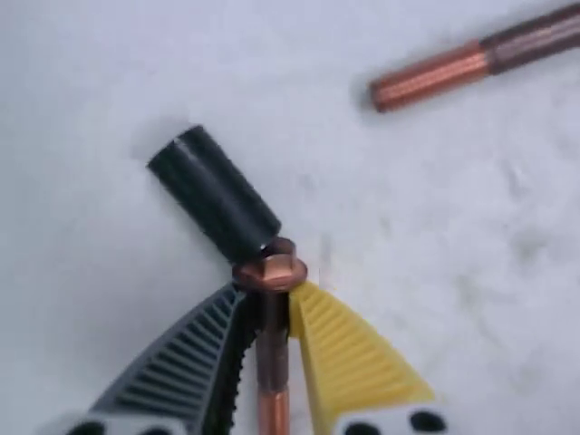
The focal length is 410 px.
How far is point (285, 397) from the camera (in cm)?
12.7
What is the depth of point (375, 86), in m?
0.111
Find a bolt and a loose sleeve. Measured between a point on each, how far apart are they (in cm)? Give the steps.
Bolt: at (270, 381), depth ≈ 12.3 cm
Loose sleeve: at (213, 192), depth ≈ 11.1 cm
Gap in the image plane ≈ 5.8 cm
Depth gap = 12.3 − 11.1 = 1.2 cm
Total distance = √(gap in the image plane² + depth gap²) = √(5.8² + 1.2²) = 5.9 cm
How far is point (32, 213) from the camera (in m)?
0.125
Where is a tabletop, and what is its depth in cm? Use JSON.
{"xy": [453, 227], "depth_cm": 12.3}
